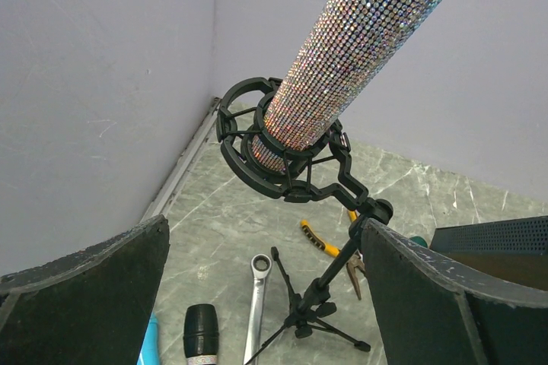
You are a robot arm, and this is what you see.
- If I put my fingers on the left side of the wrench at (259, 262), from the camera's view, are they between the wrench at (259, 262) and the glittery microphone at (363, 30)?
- no
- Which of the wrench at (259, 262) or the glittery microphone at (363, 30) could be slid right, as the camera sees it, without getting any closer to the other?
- the glittery microphone
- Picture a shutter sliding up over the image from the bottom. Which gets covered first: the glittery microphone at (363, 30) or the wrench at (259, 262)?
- the wrench
